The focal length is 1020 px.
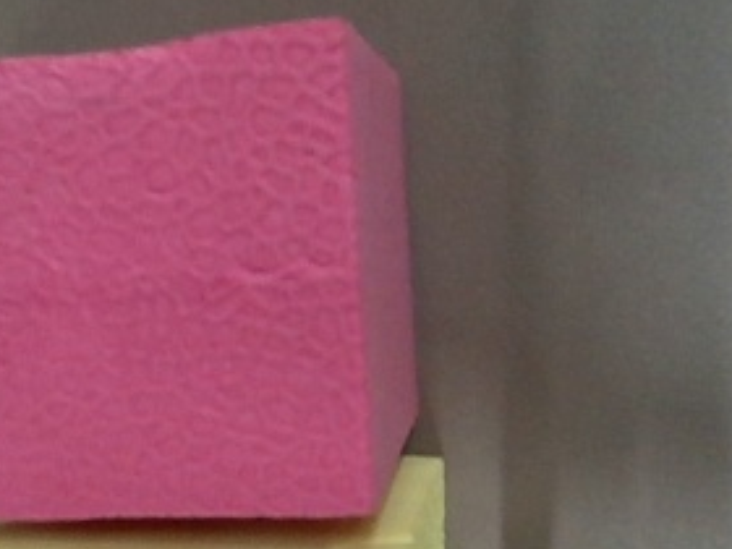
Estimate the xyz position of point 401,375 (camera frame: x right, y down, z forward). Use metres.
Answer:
(0.005, 0.015, 0.152)

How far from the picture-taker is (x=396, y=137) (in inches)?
6.48

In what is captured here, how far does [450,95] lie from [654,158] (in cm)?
3.4

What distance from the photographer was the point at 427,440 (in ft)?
0.577

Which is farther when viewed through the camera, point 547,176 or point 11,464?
point 547,176

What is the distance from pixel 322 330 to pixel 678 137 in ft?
0.247

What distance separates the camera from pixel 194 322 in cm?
12.0

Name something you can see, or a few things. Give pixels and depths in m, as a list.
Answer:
- pink block (150, 273): 0.120 m

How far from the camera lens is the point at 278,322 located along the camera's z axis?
119 millimetres

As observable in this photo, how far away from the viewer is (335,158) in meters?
0.117

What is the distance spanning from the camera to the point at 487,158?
0.558 feet

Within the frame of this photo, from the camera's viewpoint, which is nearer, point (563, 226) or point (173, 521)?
point (173, 521)

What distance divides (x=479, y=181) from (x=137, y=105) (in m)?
0.069

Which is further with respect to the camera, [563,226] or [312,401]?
[563,226]

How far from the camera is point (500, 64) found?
16.8 cm

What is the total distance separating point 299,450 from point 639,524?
7.5 centimetres

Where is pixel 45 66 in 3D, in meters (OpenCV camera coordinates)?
(-0.039, -0.025, 0.122)

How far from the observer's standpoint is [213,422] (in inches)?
4.71
